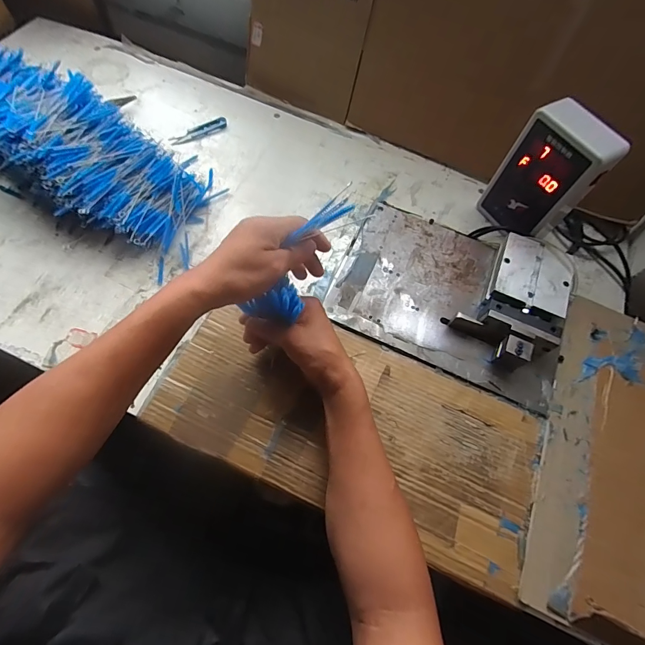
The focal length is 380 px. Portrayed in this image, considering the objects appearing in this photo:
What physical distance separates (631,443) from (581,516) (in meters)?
0.127

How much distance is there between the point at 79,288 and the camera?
51.3cm

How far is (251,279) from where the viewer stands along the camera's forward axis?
0.352 metres

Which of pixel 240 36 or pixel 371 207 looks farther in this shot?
pixel 240 36

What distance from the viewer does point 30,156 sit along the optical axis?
0.493m

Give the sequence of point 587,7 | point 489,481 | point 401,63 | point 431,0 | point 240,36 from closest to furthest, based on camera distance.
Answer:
1. point 489,481
2. point 587,7
3. point 431,0
4. point 401,63
5. point 240,36

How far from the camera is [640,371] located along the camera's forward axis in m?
0.532

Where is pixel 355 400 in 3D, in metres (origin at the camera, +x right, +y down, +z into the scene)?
(0.034, 0.082, 0.402)

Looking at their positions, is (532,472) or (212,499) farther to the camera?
(212,499)

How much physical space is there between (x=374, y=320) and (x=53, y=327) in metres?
0.423

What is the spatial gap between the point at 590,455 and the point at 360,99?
0.652 metres

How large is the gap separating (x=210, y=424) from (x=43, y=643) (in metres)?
0.265

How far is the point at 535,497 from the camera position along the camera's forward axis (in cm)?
44.7

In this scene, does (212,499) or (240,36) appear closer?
(212,499)

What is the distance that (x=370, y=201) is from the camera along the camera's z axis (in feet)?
2.071

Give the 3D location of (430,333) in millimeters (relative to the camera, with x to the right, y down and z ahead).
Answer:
(146, 14, 520)

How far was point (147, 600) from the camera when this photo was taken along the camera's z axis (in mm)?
458

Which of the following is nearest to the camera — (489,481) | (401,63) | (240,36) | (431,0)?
(489,481)

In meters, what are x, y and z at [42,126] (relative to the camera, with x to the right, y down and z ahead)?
(-0.383, -0.268, 0.501)

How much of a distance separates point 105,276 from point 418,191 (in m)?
0.511

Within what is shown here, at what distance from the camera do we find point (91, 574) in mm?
450

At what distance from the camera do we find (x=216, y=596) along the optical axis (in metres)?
0.479

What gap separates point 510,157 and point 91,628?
31.05 inches
